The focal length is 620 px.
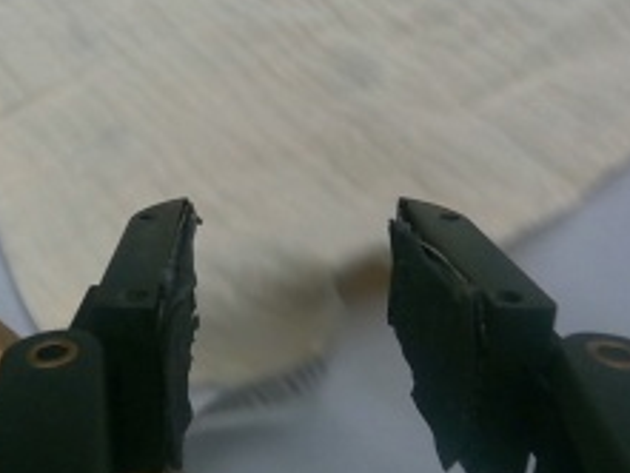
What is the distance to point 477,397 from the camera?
0.075 metres

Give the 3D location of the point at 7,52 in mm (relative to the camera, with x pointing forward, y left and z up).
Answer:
(206, 109, 65)

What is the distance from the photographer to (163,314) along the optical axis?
0.246ft

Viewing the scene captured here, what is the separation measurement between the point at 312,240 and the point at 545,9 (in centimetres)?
12.6

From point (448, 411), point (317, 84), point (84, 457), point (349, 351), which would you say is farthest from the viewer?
point (317, 84)

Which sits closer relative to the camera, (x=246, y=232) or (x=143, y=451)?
(x=143, y=451)

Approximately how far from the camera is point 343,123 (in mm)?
200

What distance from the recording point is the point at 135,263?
8.2 cm

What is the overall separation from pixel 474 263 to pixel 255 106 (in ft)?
0.435

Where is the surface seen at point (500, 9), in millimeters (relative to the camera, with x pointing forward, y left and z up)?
(226, -65, 81)

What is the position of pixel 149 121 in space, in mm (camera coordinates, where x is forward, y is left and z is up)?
(197, 54, 38)

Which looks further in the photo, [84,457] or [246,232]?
[246,232]

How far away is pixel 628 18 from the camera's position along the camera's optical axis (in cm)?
22.7

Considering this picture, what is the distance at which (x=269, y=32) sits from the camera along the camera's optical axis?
216 mm

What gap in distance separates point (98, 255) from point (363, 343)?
0.079 metres

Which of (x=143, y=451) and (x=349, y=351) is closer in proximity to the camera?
(x=143, y=451)

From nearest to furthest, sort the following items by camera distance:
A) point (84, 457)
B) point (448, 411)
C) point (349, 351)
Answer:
1. point (84, 457)
2. point (448, 411)
3. point (349, 351)

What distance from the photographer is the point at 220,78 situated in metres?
0.206

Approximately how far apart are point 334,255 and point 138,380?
108 millimetres

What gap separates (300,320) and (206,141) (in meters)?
0.066

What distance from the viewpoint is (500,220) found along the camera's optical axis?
7.33 inches

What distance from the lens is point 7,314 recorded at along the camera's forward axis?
0.545 ft

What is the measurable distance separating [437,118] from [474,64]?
2.7cm
